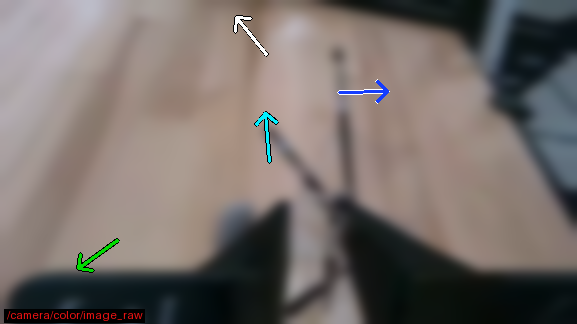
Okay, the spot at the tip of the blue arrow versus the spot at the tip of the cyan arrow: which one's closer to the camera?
the spot at the tip of the cyan arrow
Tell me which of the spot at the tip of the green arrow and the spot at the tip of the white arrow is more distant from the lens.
the spot at the tip of the white arrow
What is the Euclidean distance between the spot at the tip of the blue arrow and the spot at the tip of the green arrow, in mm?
345 mm
